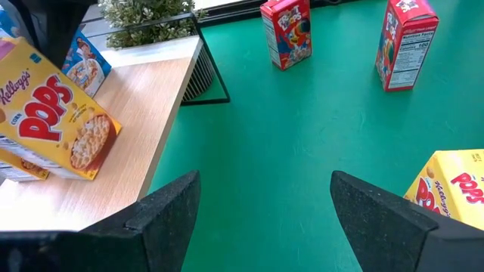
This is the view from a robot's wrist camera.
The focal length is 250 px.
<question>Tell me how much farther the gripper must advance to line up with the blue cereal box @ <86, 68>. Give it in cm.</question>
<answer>24.5 cm</answer>
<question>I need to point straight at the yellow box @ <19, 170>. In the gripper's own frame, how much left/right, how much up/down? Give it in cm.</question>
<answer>24.4 cm to the left, then 6.2 cm down</answer>
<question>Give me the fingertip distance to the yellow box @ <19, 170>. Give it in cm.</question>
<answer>28.3 cm</answer>
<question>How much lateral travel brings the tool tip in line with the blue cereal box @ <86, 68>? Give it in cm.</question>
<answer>22.5 cm to the left</answer>
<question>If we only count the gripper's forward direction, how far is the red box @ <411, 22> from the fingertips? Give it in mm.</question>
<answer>240 mm</answer>
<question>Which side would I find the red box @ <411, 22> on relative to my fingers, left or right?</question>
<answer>right</answer>
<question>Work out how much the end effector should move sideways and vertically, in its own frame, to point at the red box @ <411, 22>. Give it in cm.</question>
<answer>19.9 cm to the right, then 8.9 cm up</answer>
